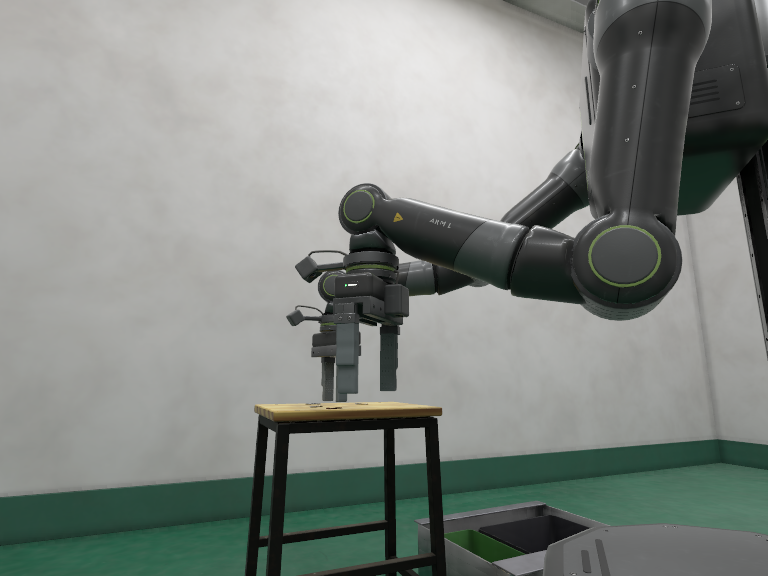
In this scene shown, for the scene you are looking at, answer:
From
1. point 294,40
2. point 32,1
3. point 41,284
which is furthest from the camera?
point 294,40

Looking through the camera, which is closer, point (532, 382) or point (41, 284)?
point (41, 284)

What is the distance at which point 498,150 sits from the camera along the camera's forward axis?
2.532 meters

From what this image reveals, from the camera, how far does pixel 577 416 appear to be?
7.911 feet

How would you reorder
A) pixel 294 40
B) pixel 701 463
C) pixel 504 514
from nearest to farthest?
1. pixel 504 514
2. pixel 294 40
3. pixel 701 463

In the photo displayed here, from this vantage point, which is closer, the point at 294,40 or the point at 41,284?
the point at 41,284

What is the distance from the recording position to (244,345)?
179.0cm

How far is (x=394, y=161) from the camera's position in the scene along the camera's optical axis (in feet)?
7.337

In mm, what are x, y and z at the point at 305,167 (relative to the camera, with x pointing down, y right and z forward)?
(-547, -356, 2036)

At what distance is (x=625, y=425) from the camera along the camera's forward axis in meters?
2.540

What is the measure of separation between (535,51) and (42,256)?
2830 millimetres

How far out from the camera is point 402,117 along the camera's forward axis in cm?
230.5

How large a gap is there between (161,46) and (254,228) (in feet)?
2.784

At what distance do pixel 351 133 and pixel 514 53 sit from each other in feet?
4.258

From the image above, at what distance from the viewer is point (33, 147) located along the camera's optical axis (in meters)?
1.621

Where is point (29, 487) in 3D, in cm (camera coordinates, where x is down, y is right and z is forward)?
(64.2, -114.0, 144.4)

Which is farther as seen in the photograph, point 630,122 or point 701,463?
point 701,463

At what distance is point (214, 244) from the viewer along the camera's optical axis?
1.814 metres

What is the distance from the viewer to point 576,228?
2.670 meters

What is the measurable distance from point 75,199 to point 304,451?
50.55 inches

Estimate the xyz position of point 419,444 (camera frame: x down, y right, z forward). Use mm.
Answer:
(702, 159, 2014)

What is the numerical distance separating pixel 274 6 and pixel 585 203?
1.923m

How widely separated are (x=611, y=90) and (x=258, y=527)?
0.982m
